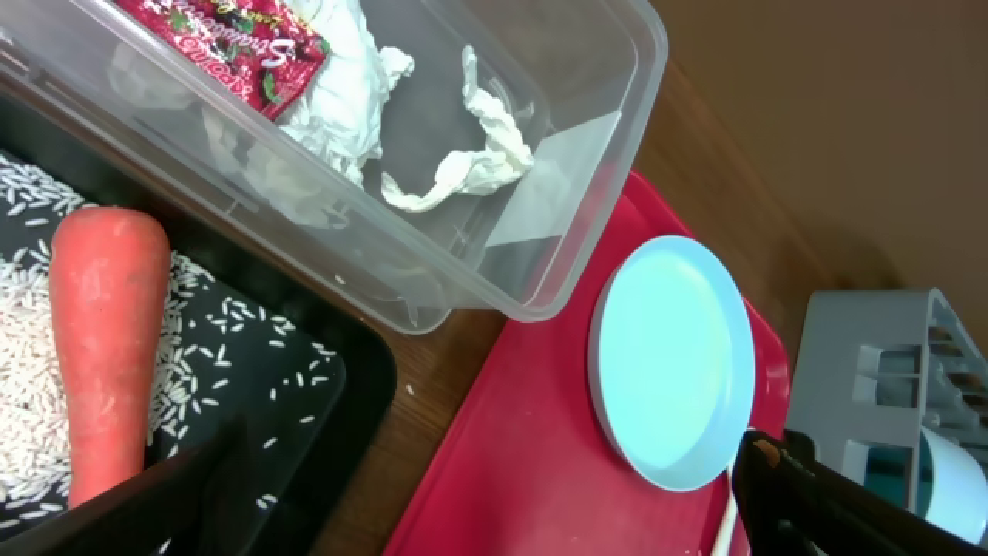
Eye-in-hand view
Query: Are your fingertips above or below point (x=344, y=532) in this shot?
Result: above
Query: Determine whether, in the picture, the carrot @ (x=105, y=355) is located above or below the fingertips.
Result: above
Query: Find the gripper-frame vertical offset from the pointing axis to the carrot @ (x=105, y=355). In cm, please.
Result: 2.8 centimeters down
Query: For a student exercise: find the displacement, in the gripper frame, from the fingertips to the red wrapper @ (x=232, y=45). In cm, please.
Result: 11.6 centimeters to the left, 6.9 centimeters up and 17.1 centimeters forward
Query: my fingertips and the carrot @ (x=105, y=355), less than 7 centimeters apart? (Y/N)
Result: N
